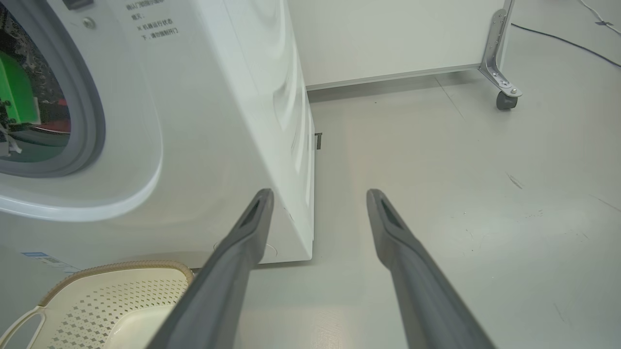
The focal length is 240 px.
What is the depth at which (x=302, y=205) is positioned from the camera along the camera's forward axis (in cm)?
42.3

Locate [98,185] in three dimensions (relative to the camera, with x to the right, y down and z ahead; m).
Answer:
(-0.283, -0.008, 0.310)

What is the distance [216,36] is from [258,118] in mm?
85

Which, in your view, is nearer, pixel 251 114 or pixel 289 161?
pixel 251 114

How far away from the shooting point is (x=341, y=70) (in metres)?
0.75

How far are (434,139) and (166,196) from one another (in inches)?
24.76

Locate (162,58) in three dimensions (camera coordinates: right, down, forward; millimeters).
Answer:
(-114, -103, 180)

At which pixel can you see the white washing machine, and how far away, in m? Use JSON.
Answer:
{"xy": [218, 121], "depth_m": 0.222}

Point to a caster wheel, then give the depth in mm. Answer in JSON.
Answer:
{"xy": [504, 99], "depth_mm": 632}

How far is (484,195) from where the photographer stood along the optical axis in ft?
1.60

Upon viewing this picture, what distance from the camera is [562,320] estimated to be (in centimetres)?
31.5

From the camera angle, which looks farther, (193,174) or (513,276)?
(513,276)

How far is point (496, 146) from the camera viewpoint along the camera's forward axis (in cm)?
56.9

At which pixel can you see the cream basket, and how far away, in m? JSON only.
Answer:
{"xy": [121, 266], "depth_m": 0.368}

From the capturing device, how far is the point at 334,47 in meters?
0.70

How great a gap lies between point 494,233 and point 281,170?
40.8 cm

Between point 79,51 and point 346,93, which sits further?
point 346,93

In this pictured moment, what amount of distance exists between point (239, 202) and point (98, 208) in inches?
8.51

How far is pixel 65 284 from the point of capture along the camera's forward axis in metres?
0.37

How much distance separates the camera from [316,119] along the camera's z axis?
815 mm
